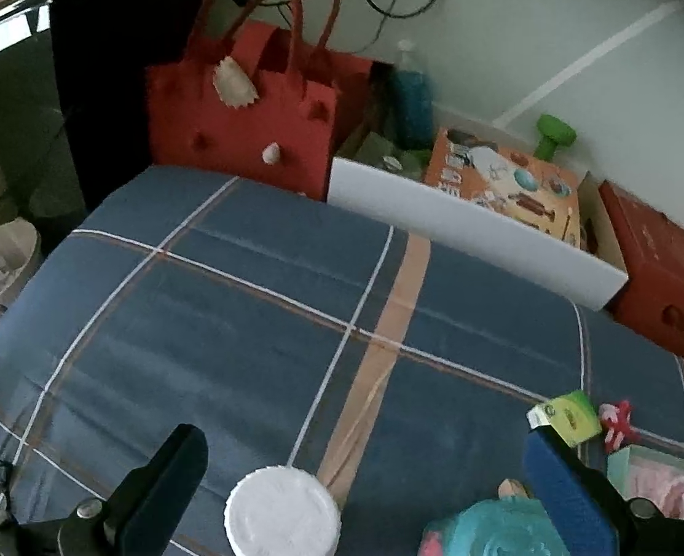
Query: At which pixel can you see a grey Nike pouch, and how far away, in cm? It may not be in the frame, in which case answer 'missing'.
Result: missing
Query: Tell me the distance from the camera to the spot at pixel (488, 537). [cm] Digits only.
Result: 14.3
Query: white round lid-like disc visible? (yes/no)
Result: yes
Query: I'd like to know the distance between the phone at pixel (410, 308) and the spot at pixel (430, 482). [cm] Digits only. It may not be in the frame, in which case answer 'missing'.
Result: missing
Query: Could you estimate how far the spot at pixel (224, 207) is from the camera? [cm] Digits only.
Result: 39.7
